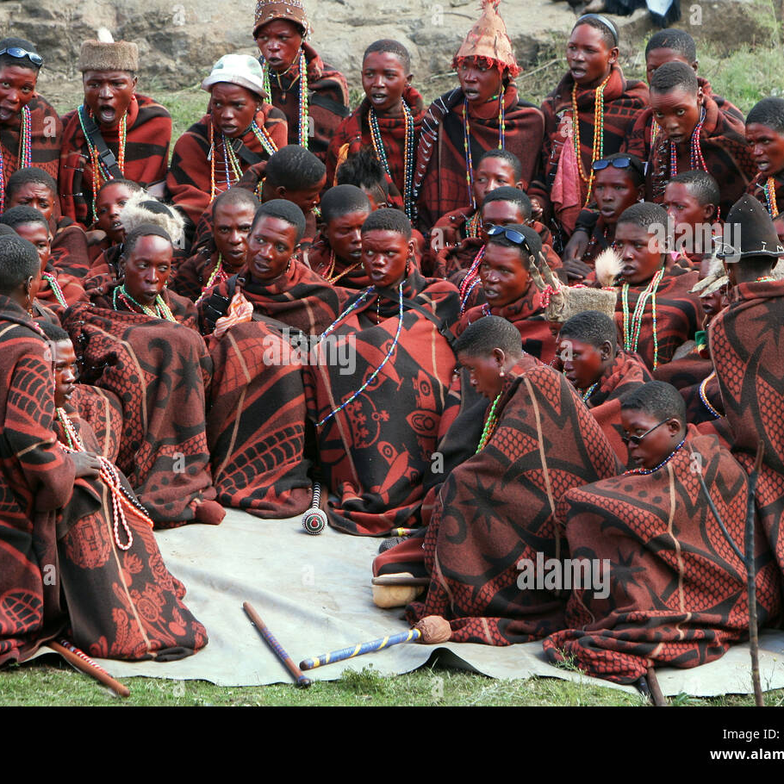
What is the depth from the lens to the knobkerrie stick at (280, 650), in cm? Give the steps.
Edges: (242, 603), (307, 686)
True size across the line of sight: about 41.5 cm
Size in pixels = sqrt((307 - 242)^2 + (686 - 603)^2) = 105 px
Focal length: about 2730 px
Distance from the camera = focal length * true size / size in pixels = 2730 * 41.5 / 105 = 1079.0 cm
